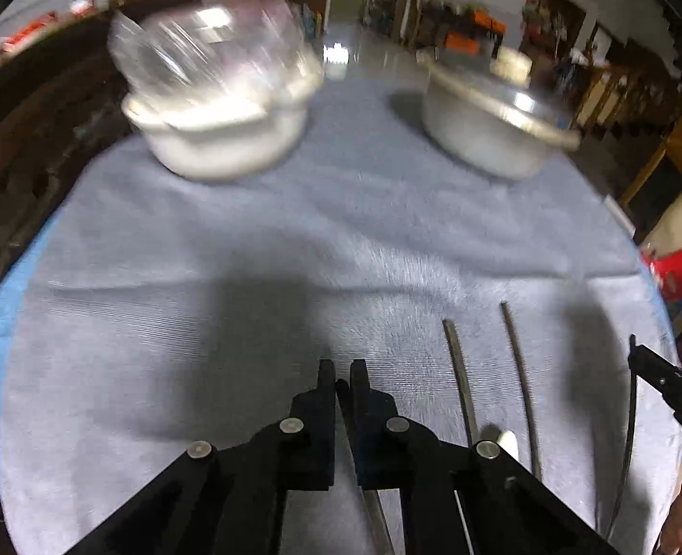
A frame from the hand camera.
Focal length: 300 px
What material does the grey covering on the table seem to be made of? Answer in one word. fabric
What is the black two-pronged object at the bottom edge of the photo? a gripper
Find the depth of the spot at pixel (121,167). 22.6cm
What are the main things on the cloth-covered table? two pale containers, thin sticks, a white rounded item
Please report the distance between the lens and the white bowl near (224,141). 20.8cm
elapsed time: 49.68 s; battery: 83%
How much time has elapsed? 49.68 s
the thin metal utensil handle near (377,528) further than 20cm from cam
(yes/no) No
